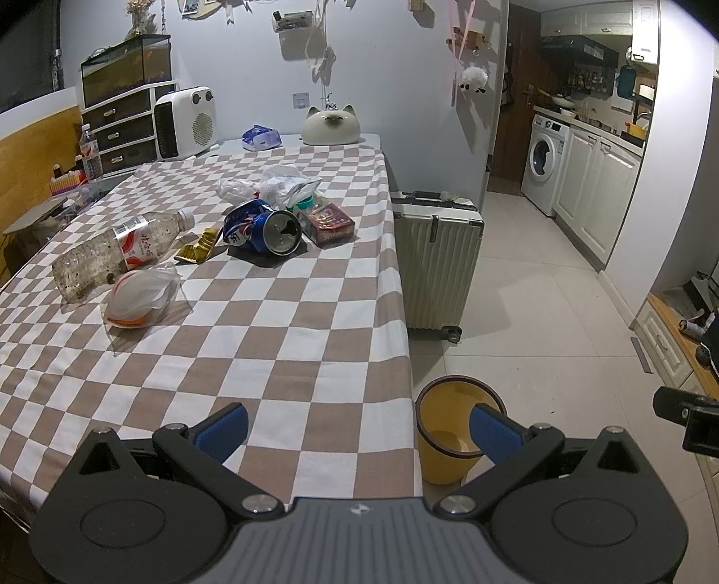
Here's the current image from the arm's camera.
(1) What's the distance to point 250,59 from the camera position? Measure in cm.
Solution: Approximately 79.6 cm.
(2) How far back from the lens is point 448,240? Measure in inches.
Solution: Approximately 39.7 in.
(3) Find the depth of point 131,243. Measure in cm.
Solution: Approximately 35.1 cm.
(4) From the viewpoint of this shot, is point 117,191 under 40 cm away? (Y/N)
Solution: N.
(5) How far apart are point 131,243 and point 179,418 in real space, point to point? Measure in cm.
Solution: Approximately 27.1 cm.
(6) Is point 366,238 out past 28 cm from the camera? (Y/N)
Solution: Y.
